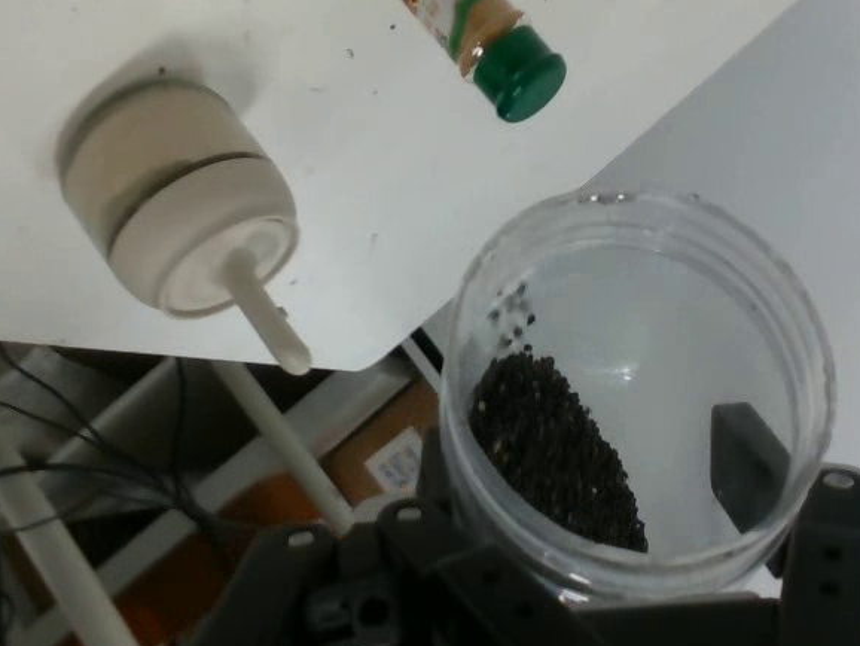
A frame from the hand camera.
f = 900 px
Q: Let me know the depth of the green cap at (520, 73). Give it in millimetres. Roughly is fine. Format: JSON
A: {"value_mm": 373}
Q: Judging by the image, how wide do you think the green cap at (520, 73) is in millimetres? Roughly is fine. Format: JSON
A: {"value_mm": 35}
